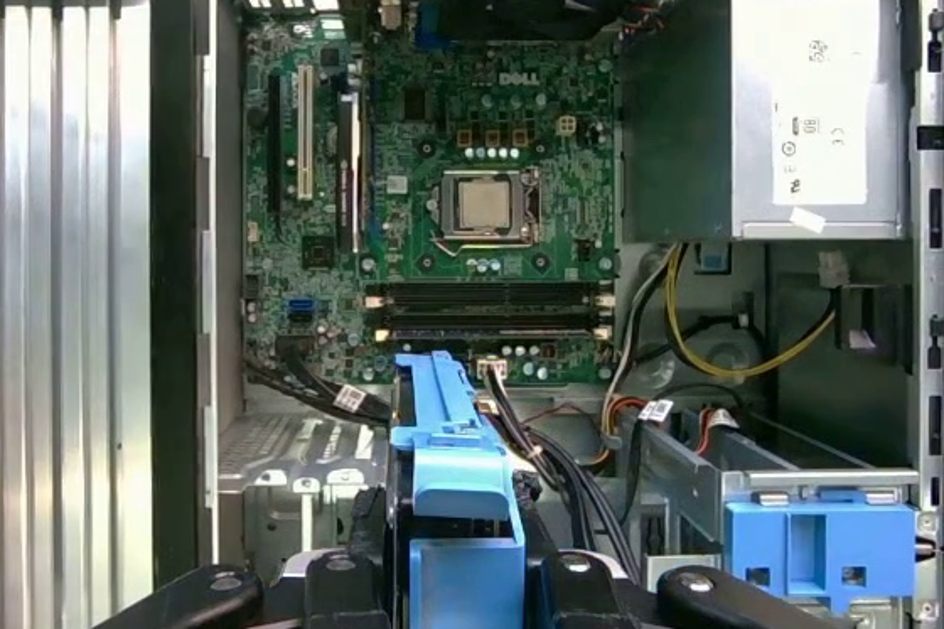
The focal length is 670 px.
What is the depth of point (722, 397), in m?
0.44
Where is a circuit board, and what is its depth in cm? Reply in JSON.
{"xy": [432, 184], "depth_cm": 44.0}
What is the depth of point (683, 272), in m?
0.45
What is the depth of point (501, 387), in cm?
40.2
